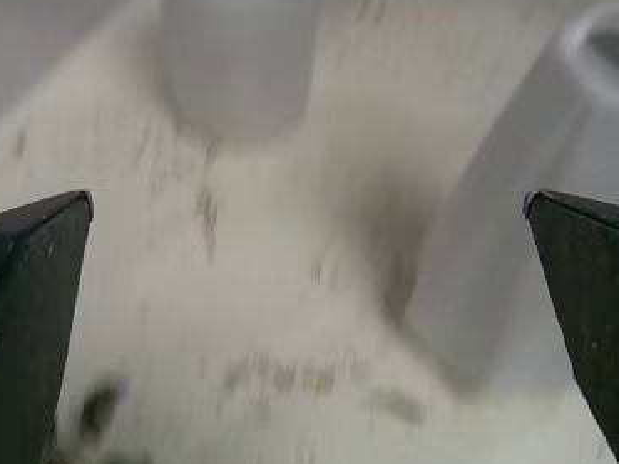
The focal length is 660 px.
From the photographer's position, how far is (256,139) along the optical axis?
328 mm

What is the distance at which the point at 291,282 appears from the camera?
29.3 centimetres

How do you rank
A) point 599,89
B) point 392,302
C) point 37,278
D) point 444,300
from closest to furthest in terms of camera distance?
point 37,278, point 599,89, point 444,300, point 392,302

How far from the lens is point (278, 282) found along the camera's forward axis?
29.3cm

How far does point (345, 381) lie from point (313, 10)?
0.163 metres

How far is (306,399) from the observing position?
0.263 m

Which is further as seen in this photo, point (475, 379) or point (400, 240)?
point (400, 240)

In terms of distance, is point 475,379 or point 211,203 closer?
point 475,379

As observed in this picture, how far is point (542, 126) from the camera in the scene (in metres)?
0.183

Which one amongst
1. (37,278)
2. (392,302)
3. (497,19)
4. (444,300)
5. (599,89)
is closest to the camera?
(37,278)

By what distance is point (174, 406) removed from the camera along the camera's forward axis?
10.14 inches

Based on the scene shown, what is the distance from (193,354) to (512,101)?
0.157 m

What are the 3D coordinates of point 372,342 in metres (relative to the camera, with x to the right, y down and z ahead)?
(0.025, 0.045, 0.278)

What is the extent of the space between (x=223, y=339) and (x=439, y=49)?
0.228 metres

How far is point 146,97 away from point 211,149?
2.21 inches

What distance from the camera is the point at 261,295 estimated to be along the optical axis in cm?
28.8

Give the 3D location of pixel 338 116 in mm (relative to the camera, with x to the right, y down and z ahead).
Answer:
(16, -63, 357)

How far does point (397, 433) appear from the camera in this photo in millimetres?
258

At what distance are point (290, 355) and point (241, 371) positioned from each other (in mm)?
21

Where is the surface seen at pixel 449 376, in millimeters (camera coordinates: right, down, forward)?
(53, 55, 266)

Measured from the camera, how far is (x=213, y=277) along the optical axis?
0.292 meters

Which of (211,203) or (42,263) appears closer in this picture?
(42,263)

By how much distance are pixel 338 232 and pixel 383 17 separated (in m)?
0.175
